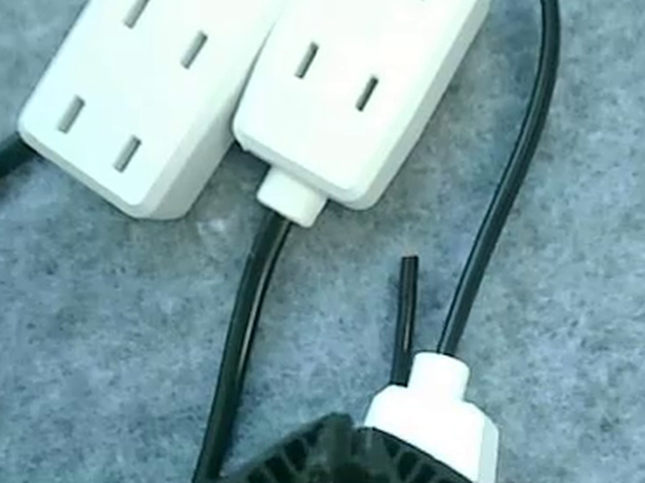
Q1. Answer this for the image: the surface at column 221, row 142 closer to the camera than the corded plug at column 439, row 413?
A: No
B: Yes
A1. A

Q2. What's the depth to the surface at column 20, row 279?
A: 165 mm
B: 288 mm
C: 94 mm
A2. A

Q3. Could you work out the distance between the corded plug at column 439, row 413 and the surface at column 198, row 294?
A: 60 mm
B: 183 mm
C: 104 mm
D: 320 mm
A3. A

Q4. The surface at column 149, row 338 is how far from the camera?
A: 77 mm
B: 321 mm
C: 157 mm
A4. C

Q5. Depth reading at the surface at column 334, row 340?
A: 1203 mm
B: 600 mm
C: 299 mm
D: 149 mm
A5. D

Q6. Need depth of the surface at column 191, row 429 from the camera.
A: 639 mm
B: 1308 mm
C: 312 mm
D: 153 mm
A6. D

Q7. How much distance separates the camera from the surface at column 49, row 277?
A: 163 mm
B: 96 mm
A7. A

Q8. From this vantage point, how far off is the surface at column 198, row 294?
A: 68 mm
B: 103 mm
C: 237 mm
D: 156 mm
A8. D

